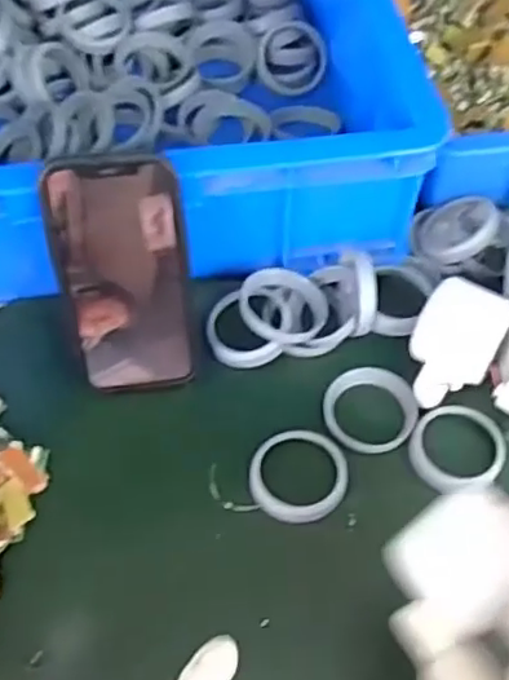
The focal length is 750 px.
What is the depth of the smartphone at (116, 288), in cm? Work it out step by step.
Opposite edges: (104, 158), (139, 390)
True span across the view ~ 14.0 cm
Span in the image = sqrt((139 - 104)**2 + (390 - 158)**2) = 235 px
Depth = focal length * true span / span in the image = 750 * 14.0 / 235 = 44.7 cm
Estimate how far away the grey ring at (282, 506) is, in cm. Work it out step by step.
Opposite edges: (248, 477), (349, 477)
True span across the view ~ 6.2 cm
Span in the image = 349 - 248 = 101 px
Depth = focal length * true span / span in the image = 750 * 6.2 / 101 = 46.0 cm
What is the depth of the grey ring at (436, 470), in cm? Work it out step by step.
Opposite edges: (408, 449), (507, 449)
True span across the view ~ 6.2 cm
Span in the image = 507 - 408 = 99 px
Depth = focal length * true span / span in the image = 750 * 6.2 / 99 = 47.0 cm
